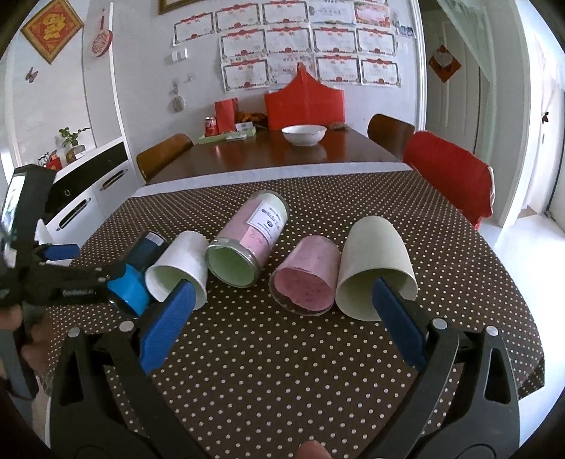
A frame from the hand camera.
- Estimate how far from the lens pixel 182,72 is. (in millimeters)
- approx. 1028 mm
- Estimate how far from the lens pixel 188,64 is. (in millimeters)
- approx. 1005 mm
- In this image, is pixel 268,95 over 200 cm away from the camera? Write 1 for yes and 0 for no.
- 0
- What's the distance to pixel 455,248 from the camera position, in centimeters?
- approx. 26.2 cm
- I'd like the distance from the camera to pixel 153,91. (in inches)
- approx. 42.2 in
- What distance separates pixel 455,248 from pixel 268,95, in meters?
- approx. 1.048 m
